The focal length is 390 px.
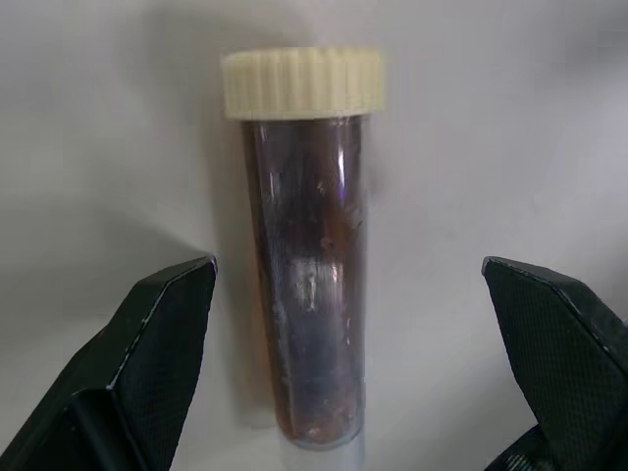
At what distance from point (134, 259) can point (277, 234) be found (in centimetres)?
3.7

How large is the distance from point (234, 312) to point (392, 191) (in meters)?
0.058

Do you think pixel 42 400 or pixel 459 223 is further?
pixel 459 223

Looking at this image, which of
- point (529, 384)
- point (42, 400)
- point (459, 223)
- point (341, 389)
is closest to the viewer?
point (42, 400)

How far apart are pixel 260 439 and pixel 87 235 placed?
0.085 meters

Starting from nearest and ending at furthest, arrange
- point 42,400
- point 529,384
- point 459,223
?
point 42,400 < point 529,384 < point 459,223

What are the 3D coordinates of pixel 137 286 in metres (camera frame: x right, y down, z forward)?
(-0.034, 0.009, 0.075)

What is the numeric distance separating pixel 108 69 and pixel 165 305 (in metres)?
0.050

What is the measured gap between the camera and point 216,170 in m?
0.095

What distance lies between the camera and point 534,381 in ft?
0.259

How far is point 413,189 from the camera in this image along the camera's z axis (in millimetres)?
120

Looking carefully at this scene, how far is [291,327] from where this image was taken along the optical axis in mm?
95

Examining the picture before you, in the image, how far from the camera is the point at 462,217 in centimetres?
13.4

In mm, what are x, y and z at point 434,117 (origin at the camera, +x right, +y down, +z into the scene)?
(36, -36, 114)

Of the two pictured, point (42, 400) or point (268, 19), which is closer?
point (42, 400)

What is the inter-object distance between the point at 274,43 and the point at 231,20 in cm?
1.0

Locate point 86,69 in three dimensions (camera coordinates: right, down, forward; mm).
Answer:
(-45, -34, 77)

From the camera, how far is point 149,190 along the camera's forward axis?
9.0 centimetres

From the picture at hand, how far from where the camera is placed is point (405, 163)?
11.5 cm

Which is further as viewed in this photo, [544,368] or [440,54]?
[440,54]

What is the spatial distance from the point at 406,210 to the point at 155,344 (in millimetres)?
83

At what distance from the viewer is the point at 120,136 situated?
83 millimetres

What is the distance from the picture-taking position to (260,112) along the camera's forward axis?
7.5 cm
